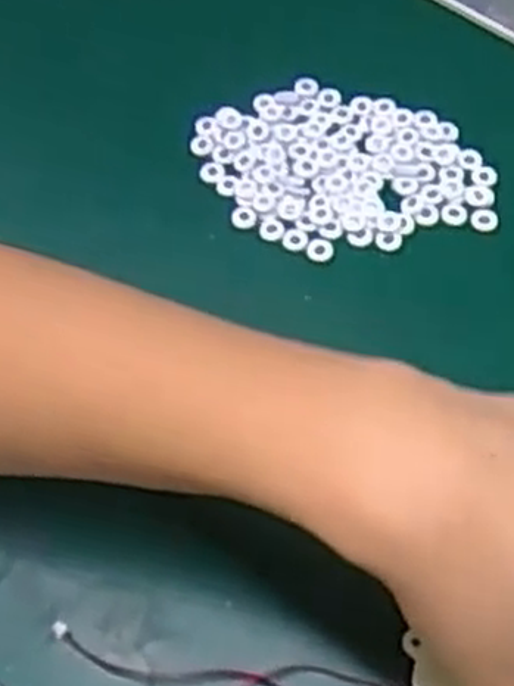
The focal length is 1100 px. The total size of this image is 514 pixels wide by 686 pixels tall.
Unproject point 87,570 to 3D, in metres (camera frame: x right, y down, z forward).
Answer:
(-0.060, 0.080, 0.400)

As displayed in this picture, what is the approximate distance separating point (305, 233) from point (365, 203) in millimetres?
29

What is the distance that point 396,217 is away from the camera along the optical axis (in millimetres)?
456

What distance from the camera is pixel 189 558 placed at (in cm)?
39.8

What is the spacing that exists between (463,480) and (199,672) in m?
0.147

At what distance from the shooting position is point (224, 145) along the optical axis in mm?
478

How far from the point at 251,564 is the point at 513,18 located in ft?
0.918

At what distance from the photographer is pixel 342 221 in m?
0.456

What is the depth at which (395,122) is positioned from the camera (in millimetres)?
474

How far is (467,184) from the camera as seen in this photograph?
45.9 cm

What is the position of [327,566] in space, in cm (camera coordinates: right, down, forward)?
(2.5, 7.7, 39.3)

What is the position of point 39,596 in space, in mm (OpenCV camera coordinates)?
(-76, 88, 396)

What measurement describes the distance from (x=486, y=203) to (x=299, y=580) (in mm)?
174

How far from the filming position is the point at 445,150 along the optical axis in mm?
465

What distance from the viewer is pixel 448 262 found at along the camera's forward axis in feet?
1.463

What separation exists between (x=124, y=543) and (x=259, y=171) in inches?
6.60

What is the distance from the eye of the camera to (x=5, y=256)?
0.359 metres

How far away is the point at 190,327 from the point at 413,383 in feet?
0.237
